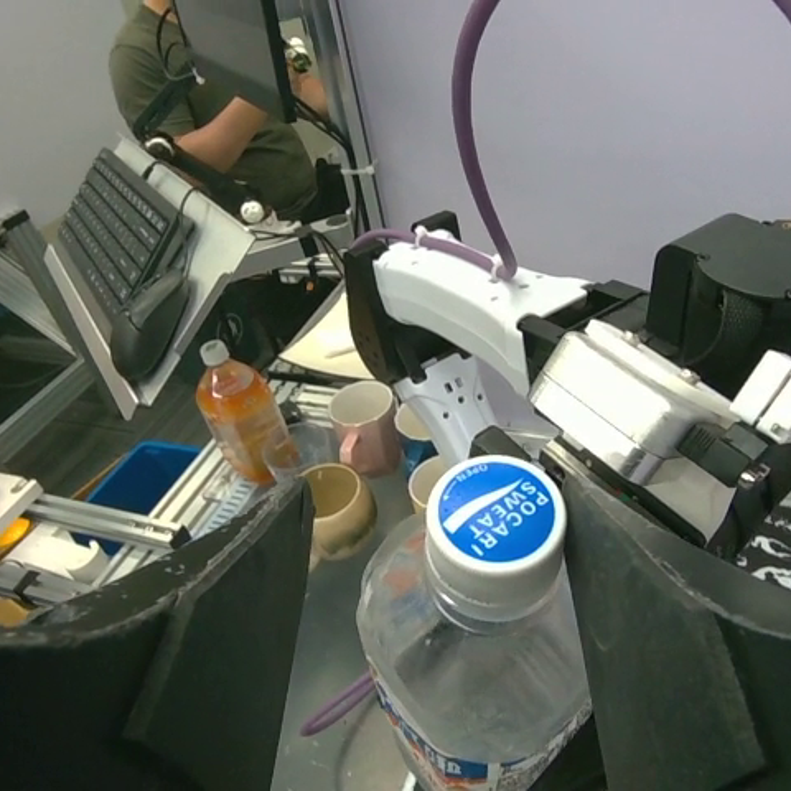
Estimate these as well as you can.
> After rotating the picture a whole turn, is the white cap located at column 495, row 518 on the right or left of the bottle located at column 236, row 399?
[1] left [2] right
2
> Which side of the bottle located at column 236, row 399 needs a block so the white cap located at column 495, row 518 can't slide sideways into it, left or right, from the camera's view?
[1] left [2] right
2
